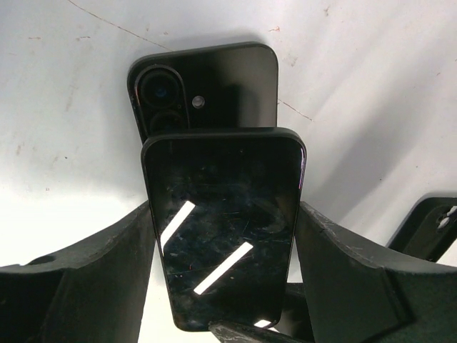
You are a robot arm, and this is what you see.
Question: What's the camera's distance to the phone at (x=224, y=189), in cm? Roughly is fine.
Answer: About 13cm.

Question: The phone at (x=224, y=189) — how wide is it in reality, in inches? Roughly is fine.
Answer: 3in, roughly.

